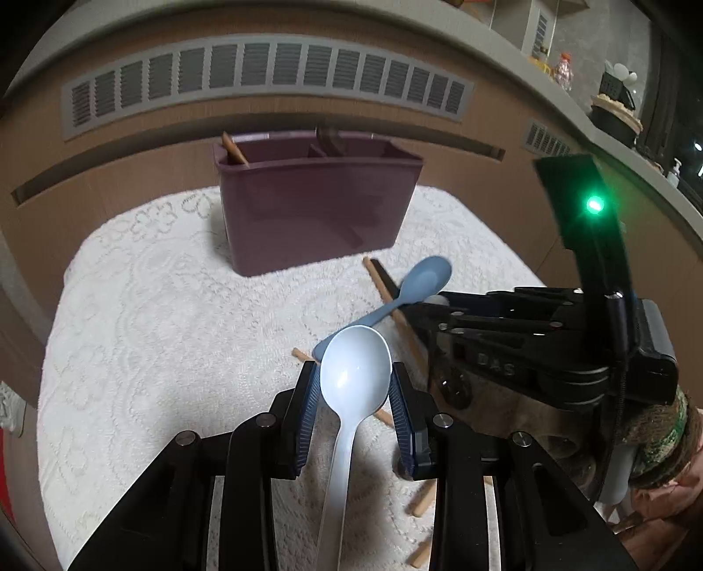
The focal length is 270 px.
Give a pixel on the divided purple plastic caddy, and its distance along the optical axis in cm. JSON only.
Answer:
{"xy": [317, 211], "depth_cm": 21.2}

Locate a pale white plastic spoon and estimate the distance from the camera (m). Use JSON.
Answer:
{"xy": [356, 369], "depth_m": 0.122}

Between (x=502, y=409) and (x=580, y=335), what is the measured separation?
12.0 centimetres

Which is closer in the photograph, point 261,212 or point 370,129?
point 261,212

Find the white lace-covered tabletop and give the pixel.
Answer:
(175, 333)

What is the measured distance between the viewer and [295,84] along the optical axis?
241 mm

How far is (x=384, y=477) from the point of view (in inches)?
5.33

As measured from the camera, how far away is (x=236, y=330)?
0.19 metres

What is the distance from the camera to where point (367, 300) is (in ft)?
0.76

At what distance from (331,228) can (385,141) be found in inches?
5.01

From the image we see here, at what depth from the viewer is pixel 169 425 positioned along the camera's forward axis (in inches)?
5.03

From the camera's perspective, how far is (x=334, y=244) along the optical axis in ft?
0.82

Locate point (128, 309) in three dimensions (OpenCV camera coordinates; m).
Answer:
(-0.194, 0.011, 0.175)

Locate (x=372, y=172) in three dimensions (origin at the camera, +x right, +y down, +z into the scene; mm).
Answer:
(17, -103, 207)

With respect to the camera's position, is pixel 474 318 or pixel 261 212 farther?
pixel 261 212

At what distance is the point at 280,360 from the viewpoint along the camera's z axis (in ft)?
0.59

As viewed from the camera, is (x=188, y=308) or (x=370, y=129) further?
(x=370, y=129)

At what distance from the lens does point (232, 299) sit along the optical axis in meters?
0.21

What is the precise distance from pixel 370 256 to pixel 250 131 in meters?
0.22

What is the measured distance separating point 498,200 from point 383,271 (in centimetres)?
45.3
